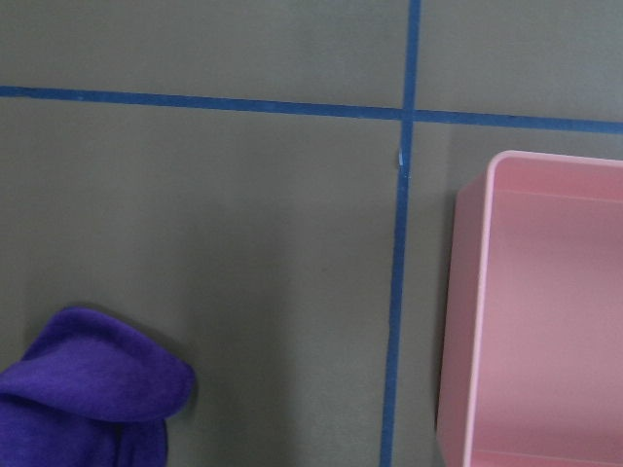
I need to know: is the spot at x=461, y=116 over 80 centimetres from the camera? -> no
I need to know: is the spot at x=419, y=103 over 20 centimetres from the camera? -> yes
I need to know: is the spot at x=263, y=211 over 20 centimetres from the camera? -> yes
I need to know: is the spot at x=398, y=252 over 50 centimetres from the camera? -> no
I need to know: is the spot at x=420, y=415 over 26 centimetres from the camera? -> yes
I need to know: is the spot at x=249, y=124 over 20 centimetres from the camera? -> yes
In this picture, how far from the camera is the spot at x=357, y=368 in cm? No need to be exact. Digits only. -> 39
